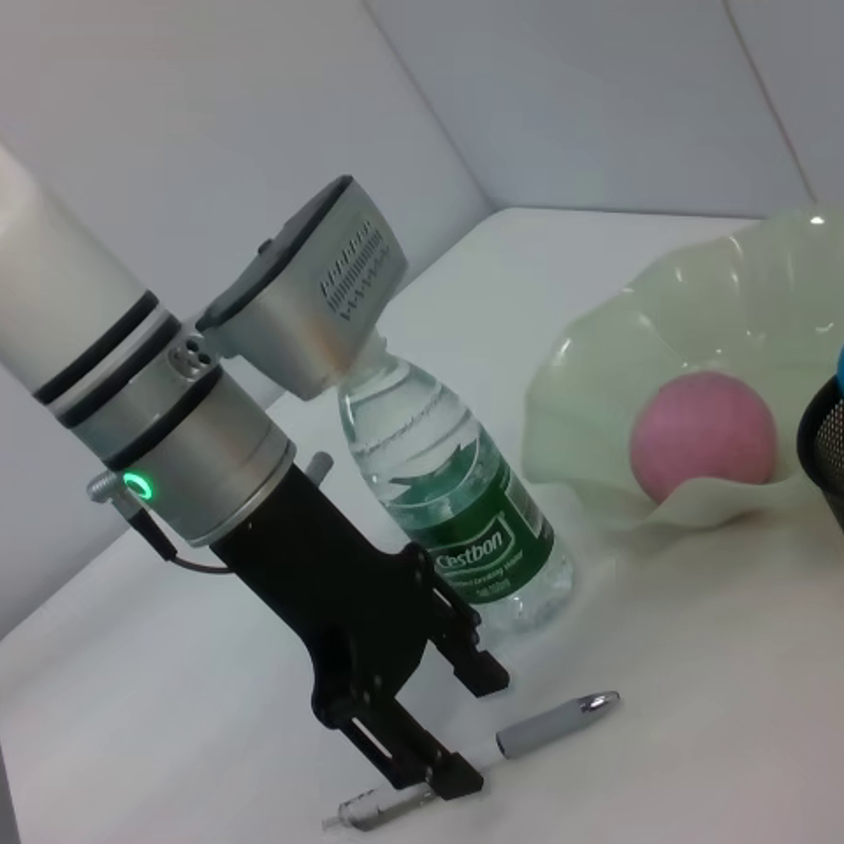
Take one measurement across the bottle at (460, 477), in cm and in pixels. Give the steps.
Physical size ≈ 5.7 cm
Edge pixels: (400, 524), (497, 449)
Apparent size = √((497 − 400)² + (524 − 449)²) = 123 px
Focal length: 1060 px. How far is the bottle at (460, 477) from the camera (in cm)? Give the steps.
Depth = focal length × physical size / apparent size = 1060 × 5.7 / 123 = 49.1 cm
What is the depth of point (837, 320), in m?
0.544
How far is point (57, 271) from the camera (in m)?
0.364
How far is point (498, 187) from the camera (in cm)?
95.6
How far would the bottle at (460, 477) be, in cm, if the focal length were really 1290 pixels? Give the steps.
Depth = focal length × physical size / apparent size = 1290 × 5.7 / 123 = 59.8 cm
